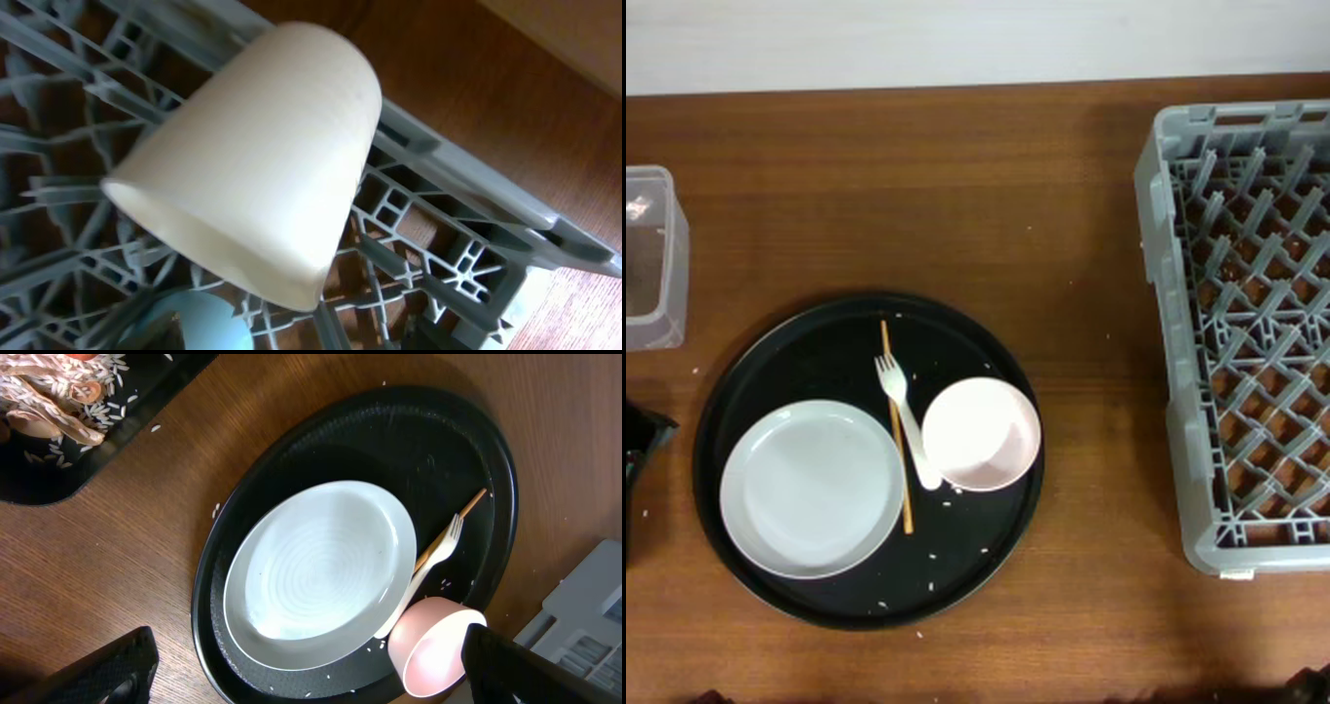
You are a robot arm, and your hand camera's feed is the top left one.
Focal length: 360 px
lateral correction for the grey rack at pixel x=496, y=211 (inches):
right: 4.0
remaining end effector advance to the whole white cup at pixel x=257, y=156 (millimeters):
22
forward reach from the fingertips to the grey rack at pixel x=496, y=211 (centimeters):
9.0
